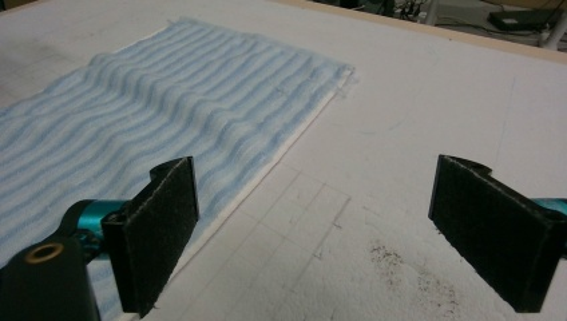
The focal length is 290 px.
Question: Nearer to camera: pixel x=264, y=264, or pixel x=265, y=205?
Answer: I'd say pixel x=264, y=264.

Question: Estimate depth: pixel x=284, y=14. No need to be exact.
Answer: The camera is 407 mm from pixel x=284, y=14.

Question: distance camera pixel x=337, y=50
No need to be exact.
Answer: The camera is 328 mm from pixel x=337, y=50.

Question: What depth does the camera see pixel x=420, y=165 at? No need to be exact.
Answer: Approximately 207 mm.

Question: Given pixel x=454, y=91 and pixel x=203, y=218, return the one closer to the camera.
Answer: That would be pixel x=203, y=218.

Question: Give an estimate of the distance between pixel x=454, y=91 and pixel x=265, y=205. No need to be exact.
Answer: Somewhere around 206 mm.

